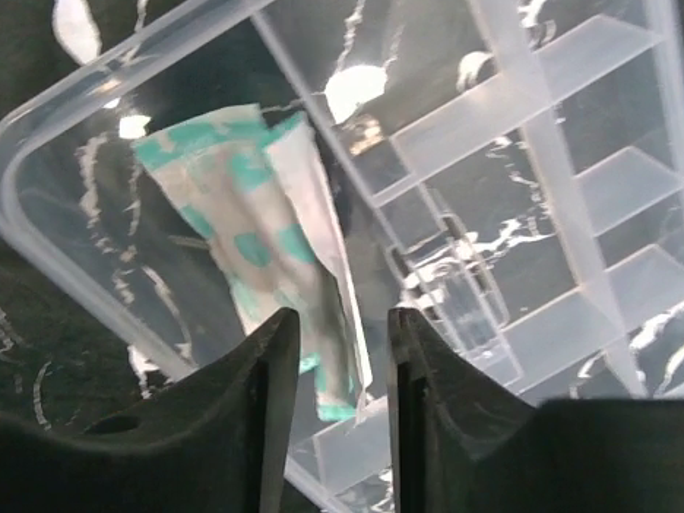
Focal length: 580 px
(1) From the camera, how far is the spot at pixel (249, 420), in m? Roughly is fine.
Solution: around 0.08 m
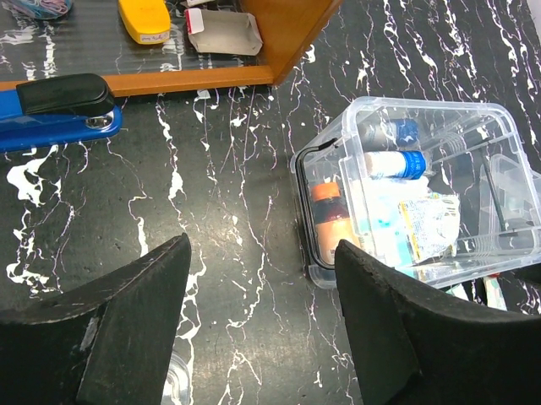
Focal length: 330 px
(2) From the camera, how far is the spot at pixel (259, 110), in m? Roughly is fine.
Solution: around 0.38 m
